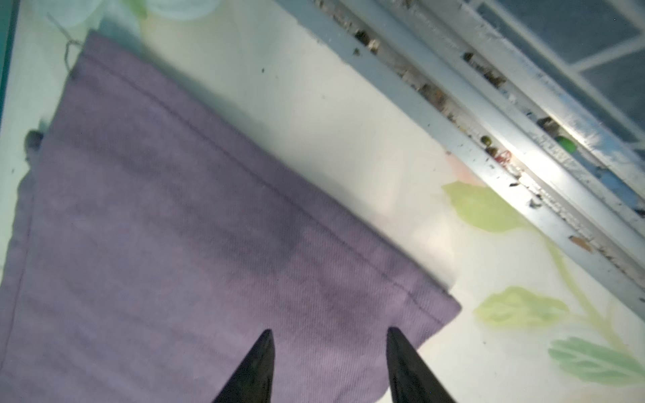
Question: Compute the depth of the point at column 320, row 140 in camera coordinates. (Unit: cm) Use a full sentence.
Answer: From where the picture was taken, the point at column 320, row 140 is about 11.8 cm away.

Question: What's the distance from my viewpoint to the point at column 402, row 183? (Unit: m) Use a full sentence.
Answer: Measured from the camera, the point at column 402, row 183 is 0.117 m away.

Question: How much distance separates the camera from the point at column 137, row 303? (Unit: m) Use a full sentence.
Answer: The point at column 137, row 303 lies at roughly 0.146 m from the camera.

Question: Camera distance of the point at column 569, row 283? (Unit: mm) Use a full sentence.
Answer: The point at column 569, row 283 appears at a camera distance of 114 mm.

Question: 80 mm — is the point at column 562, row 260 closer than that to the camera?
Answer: No

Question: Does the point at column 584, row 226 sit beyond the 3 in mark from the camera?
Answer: Yes

